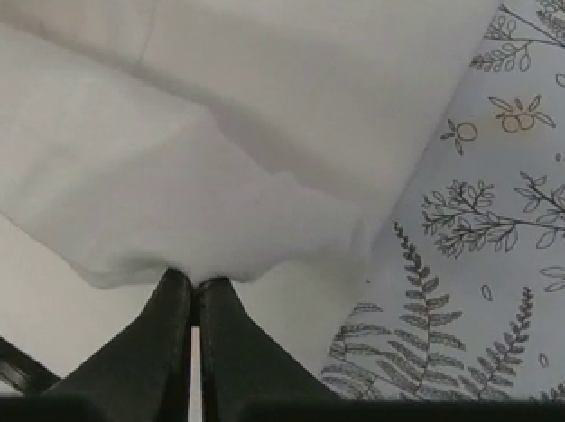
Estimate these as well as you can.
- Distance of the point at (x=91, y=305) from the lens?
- 24.7 cm
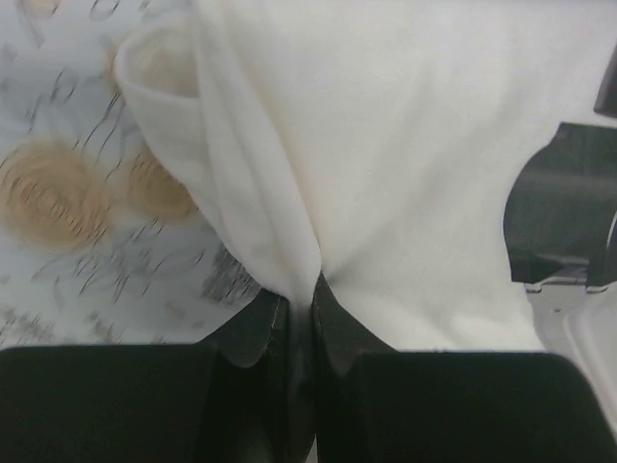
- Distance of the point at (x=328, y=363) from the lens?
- 6.6 cm
